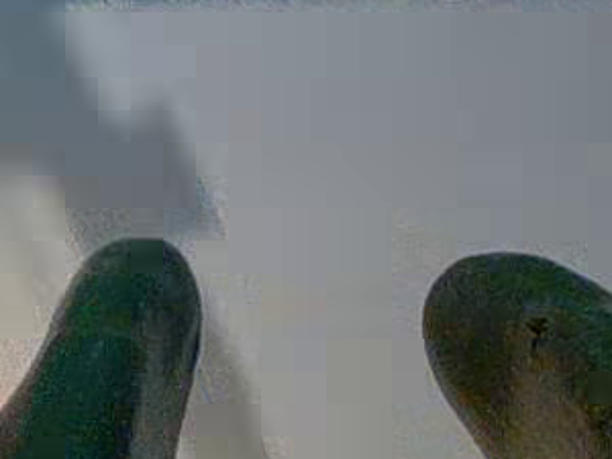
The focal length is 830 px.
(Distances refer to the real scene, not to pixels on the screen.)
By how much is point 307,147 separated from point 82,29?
0.290 feet

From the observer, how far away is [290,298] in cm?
31.0

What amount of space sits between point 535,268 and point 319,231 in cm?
18.6

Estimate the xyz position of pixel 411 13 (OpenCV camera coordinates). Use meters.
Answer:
(0.026, -0.053, 0.203)

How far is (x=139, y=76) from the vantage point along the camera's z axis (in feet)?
0.893

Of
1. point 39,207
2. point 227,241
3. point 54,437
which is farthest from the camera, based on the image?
point 39,207

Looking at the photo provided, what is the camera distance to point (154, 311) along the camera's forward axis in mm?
82

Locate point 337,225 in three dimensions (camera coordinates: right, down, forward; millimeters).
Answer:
(10, -1, 268)

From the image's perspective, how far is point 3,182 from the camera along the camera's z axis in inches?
14.58

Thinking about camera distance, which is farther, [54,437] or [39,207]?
[39,207]

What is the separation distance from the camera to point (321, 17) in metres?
0.217

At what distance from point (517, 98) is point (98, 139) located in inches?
6.58

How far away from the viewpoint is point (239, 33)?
23.6 cm

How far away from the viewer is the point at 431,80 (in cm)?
21.3

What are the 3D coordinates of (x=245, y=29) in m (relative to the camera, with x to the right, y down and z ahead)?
(-0.017, -0.057, 0.234)

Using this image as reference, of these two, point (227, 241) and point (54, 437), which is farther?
point (227, 241)

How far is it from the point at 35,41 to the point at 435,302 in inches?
9.09

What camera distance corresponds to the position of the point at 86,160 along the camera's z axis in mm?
323

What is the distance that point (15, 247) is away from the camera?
406mm

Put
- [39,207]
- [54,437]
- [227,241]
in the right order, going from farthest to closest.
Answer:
1. [39,207]
2. [227,241]
3. [54,437]

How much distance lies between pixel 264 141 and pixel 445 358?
0.553 feet

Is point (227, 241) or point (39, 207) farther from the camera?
point (39, 207)
